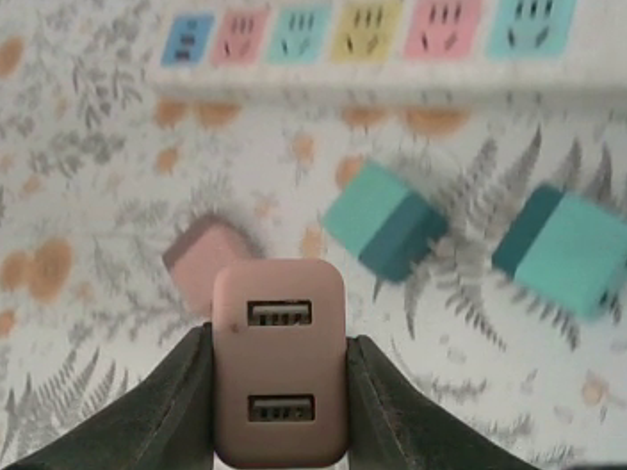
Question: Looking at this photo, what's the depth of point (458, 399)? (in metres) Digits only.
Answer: 0.308

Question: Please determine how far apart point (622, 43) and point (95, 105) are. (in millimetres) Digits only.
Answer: 361

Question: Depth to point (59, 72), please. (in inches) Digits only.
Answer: 21.5

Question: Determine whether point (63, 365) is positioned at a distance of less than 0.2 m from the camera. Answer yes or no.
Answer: No

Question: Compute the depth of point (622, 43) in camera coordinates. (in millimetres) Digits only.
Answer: 285

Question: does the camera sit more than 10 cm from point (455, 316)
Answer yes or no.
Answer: Yes

